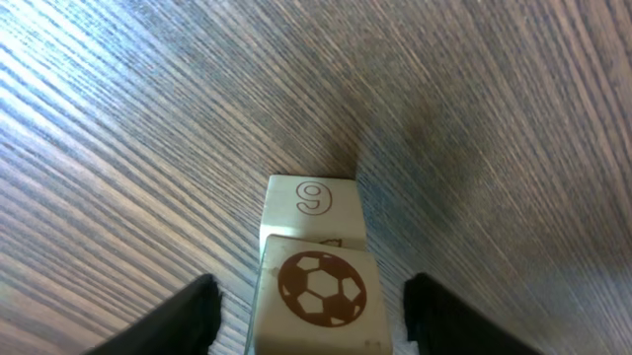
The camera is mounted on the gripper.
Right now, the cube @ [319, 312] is 3cm from the gripper tips.
